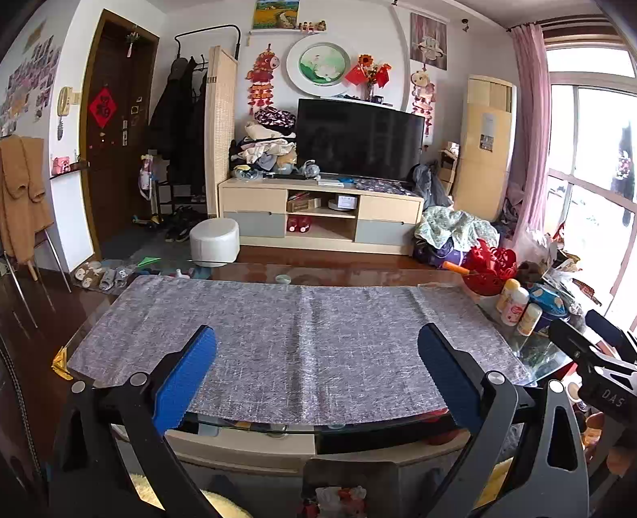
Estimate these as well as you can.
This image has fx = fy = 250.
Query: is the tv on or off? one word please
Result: off
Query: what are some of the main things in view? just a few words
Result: tv, tv stand, covered table, white stool, coats, pink curtain
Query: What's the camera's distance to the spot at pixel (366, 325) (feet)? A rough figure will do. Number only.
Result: 2
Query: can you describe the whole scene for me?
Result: it's a cluttered living room with a table covered by a grey cloth in front, and black and blue gripper parts at the edges of the view. behind it there's a tv on a low cabinet with a pile of clothes beside it, and red decorations on the wall. a dark door with coats nearby is on the left, and a bright window with a pink curtain is on the right.
